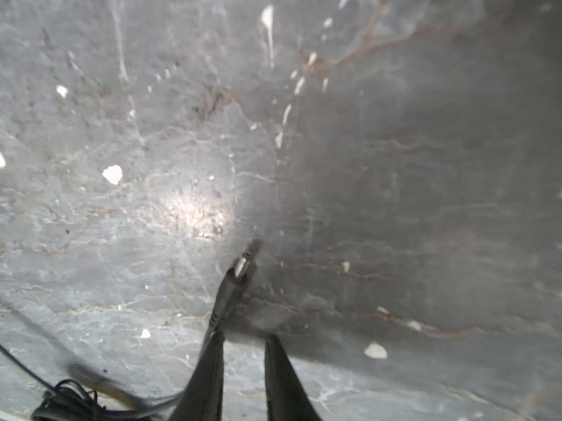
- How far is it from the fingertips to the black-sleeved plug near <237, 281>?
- About 2.8 centimetres
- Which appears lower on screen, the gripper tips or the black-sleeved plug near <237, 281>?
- The gripper tips
